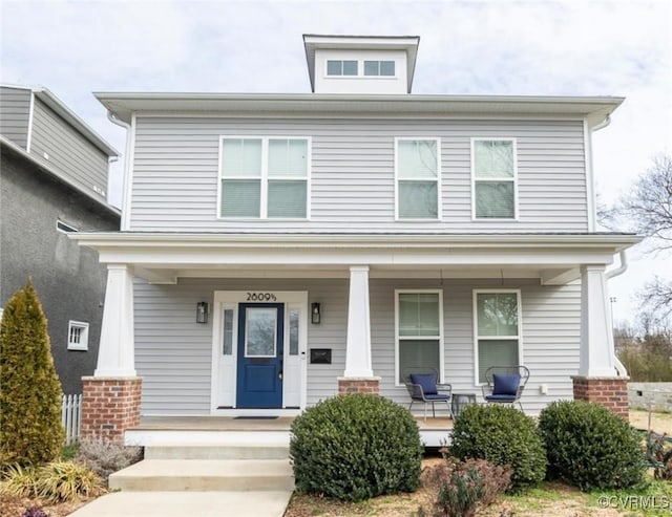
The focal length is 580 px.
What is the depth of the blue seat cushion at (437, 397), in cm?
893.0
